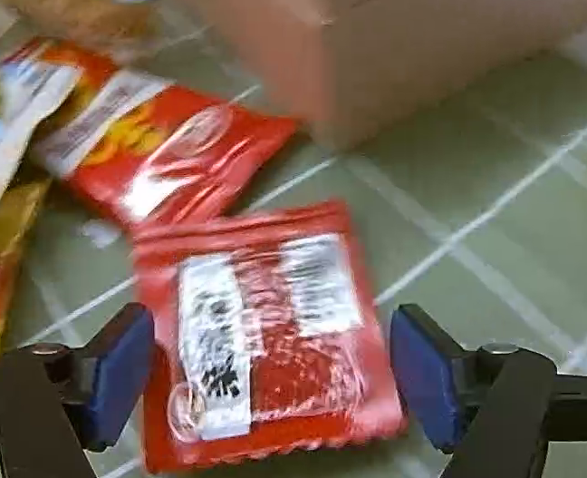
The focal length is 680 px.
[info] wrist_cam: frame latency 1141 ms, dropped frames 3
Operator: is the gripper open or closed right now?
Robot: it's open
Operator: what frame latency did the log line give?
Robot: 1141 ms
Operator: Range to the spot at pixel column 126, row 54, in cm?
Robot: roughly 24.0 centimeters
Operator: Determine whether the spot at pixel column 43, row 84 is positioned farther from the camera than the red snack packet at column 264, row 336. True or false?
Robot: true
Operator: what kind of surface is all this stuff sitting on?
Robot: green tiles with pale lines
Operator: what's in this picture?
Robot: a gripper's two dark jaws with blue pads are on either side of a shiny red packet on green tiles, with more packets and a pinkish-brown box-like object behind it.
